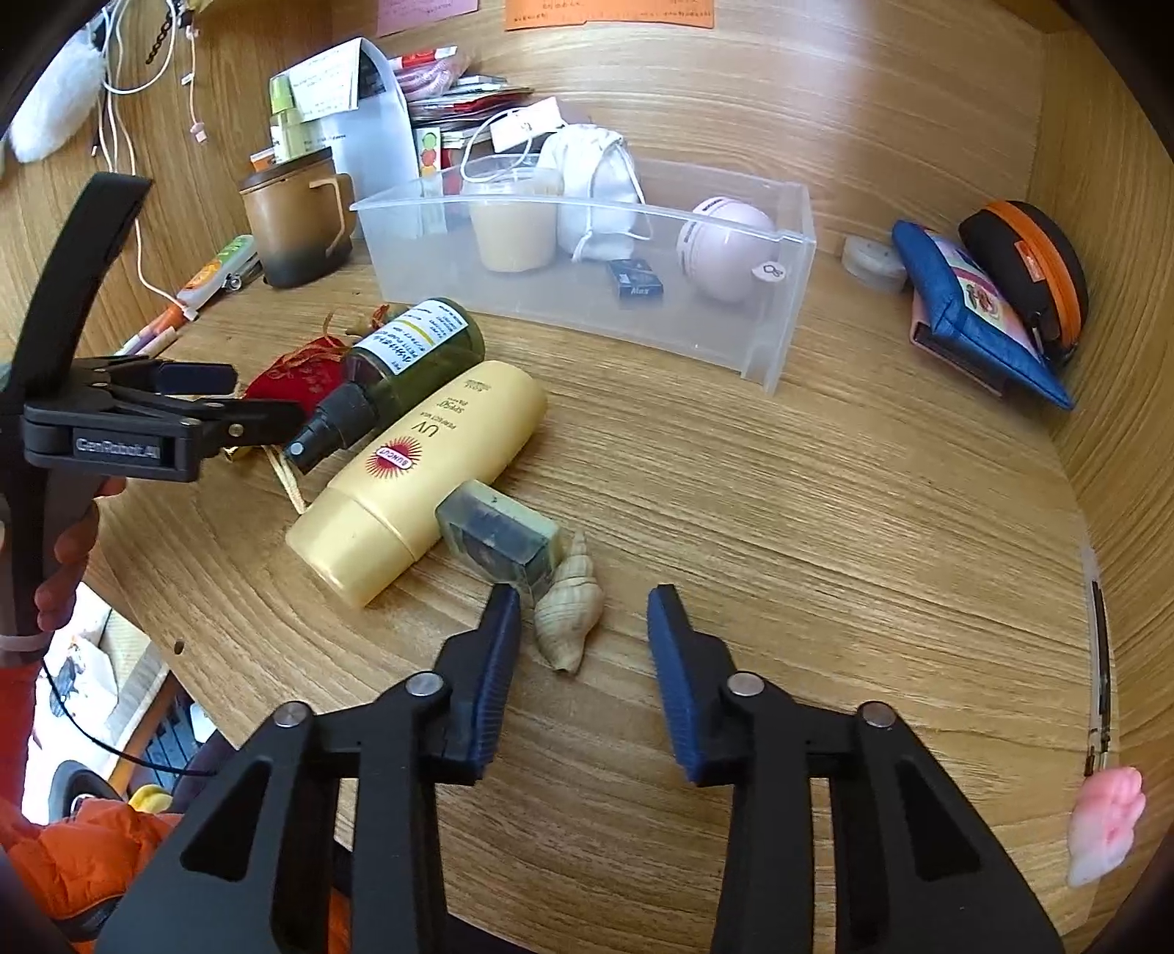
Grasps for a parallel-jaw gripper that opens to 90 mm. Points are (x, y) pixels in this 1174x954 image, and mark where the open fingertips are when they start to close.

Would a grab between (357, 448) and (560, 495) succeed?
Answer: Yes

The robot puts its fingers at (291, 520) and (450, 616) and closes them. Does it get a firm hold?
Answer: Yes

